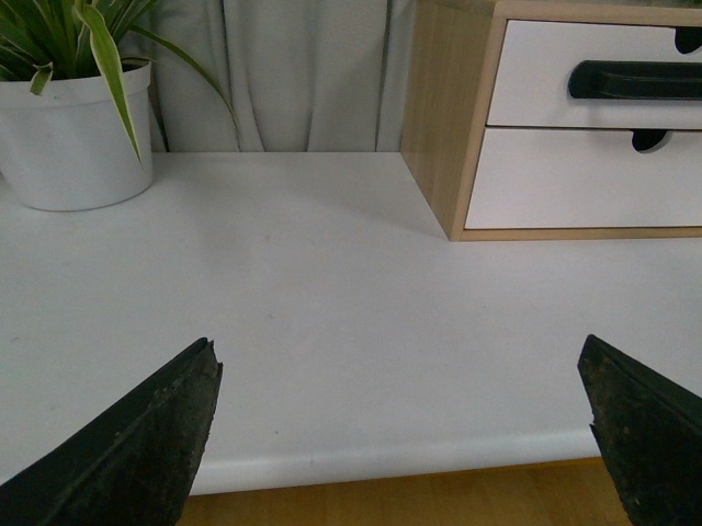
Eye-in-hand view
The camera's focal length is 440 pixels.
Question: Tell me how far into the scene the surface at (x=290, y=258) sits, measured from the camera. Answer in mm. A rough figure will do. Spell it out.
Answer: Four hundred sixteen millimetres

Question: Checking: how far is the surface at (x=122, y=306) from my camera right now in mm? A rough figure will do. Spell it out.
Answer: Three hundred forty-eight millimetres

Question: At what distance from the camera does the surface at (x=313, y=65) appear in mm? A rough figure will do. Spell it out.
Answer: Five hundred seventy-nine millimetres

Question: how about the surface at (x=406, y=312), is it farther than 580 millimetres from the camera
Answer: No

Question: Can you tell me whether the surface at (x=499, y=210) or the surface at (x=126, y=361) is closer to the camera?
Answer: The surface at (x=126, y=361)

